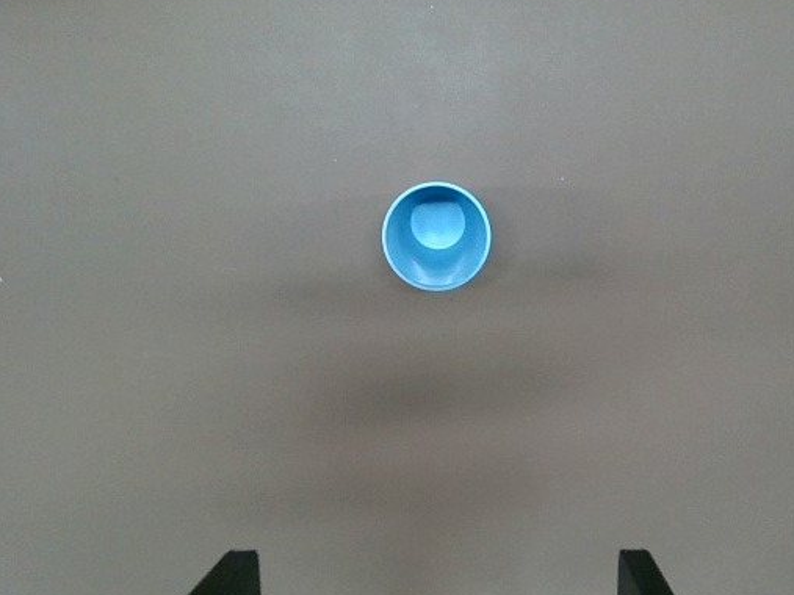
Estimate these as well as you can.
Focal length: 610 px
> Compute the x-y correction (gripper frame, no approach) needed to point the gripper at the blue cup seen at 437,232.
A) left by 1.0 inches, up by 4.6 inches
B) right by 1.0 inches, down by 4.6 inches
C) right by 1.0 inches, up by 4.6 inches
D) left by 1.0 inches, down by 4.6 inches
A)
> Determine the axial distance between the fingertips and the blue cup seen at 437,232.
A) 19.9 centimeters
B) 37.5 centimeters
B)
